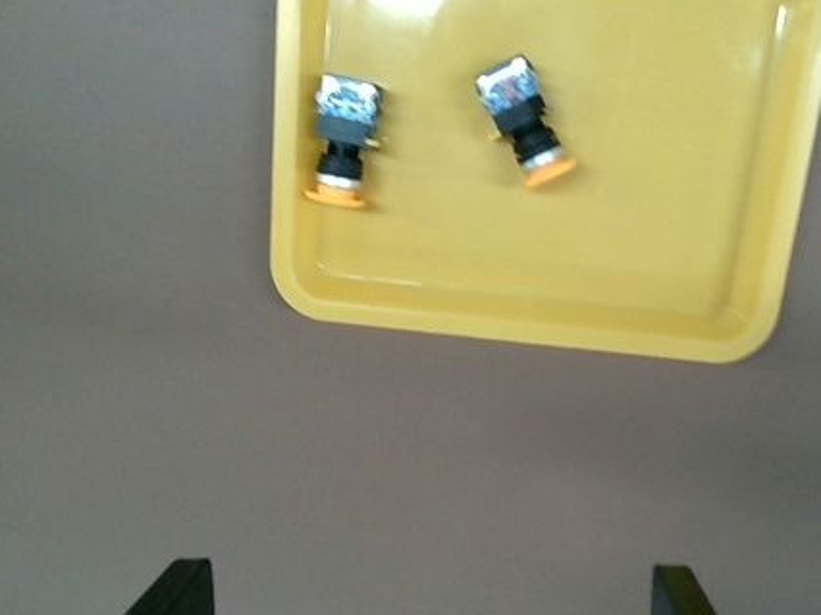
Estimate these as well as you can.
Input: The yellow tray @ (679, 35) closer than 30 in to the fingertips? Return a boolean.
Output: True
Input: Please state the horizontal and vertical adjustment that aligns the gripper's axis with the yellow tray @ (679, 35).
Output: Right 5.3 in / up 7.7 in
